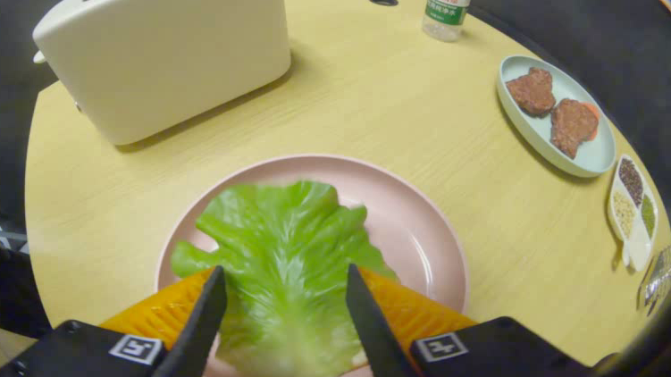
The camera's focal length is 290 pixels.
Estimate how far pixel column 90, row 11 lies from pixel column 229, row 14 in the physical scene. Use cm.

The distance is about 11 centimetres.

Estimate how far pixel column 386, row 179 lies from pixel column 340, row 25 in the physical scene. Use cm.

The distance is about 32 centimetres.

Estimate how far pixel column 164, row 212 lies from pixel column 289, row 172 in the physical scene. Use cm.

The distance is about 11 centimetres.

